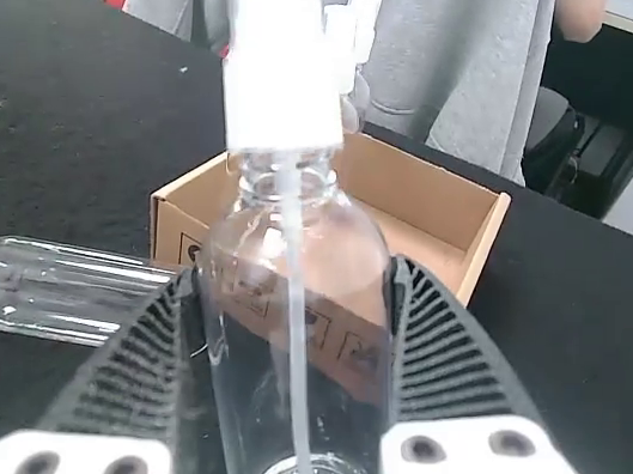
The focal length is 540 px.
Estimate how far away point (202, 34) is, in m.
0.852
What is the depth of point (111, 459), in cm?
7.3
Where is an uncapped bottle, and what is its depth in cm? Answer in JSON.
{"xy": [52, 287], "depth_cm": 22.9}
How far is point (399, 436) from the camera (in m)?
0.078
